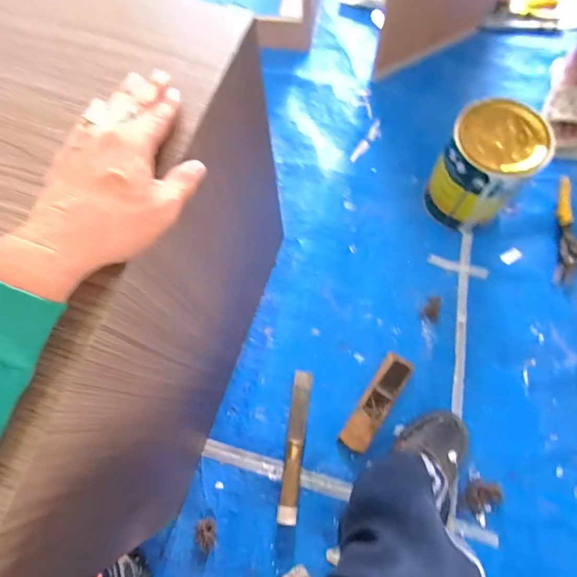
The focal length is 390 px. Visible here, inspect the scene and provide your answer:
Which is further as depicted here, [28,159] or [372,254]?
[372,254]

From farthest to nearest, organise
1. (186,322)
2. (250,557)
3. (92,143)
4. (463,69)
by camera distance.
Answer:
(463,69) > (250,557) > (186,322) > (92,143)

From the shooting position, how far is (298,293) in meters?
0.801

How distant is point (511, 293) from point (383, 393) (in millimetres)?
342

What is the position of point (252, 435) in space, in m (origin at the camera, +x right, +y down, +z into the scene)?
(-0.066, 0.268, 0.717)

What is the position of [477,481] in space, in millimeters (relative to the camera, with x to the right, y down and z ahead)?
(332, 337, 690)

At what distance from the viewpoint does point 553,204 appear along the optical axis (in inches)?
32.97

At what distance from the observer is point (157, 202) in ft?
0.945

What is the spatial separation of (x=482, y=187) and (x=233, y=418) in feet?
2.018

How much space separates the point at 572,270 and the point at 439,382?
14.00 inches

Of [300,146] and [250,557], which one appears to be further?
[300,146]

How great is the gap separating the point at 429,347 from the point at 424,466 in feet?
0.956

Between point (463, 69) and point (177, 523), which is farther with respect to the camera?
point (463, 69)

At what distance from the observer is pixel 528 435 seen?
0.716m

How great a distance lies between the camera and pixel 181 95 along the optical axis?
0.349m

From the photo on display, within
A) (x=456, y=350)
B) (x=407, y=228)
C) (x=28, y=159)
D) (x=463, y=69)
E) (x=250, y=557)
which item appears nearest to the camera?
(x=28, y=159)

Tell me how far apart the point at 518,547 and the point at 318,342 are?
18.83 inches

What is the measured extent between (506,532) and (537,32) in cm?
113.8

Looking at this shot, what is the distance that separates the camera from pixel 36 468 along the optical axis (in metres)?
0.273

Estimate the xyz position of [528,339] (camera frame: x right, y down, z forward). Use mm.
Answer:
(463, 98, 760)

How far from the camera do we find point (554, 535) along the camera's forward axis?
26.40 inches

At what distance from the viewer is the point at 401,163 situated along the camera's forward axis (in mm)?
892

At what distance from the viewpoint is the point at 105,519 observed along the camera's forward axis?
0.410 m
